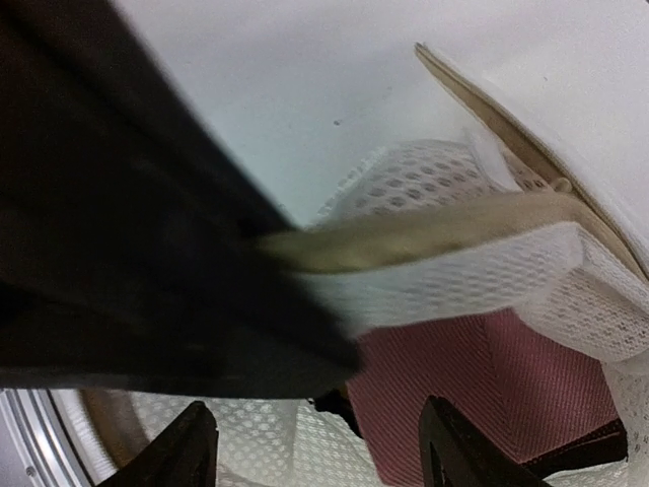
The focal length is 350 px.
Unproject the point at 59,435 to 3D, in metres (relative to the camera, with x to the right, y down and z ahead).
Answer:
(-0.231, 0.171, 0.220)

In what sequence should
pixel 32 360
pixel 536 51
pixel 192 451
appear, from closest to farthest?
1. pixel 32 360
2. pixel 192 451
3. pixel 536 51

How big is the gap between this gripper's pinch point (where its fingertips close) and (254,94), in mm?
218

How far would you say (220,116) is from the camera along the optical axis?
23.7 cm

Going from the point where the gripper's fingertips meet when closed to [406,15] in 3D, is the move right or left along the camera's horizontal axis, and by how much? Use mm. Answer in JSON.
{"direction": "right", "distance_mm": 67}

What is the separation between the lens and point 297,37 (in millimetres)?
237

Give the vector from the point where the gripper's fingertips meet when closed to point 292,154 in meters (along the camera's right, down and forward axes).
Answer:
(-0.017, -0.109, 0.126)

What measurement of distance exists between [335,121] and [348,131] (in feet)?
0.04

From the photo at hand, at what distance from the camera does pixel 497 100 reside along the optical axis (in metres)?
0.20

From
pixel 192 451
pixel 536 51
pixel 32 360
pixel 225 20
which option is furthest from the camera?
pixel 225 20

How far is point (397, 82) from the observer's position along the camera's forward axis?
8.45 inches

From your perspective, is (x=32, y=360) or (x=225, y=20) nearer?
(x=32, y=360)

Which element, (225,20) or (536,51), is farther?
(225,20)

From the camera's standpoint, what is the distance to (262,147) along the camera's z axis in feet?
0.74

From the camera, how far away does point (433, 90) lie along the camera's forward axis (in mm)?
209

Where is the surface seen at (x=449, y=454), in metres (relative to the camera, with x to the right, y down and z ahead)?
(0.034, 0.054, 0.074)

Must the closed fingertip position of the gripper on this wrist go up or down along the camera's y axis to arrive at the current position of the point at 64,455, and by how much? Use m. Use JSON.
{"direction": "down", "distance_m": 0.137}

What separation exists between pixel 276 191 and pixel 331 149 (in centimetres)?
4.4

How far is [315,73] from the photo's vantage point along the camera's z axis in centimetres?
22.8

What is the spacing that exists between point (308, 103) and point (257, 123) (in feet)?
0.12

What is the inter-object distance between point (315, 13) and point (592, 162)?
0.770ft

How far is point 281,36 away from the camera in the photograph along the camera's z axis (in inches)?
9.44

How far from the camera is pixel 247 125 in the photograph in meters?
0.23

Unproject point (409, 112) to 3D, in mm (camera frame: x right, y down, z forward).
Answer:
(59, -86, 210)

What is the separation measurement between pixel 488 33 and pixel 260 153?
7.63 inches

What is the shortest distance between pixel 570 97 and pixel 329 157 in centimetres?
18.3

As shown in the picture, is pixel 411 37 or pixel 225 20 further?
pixel 225 20
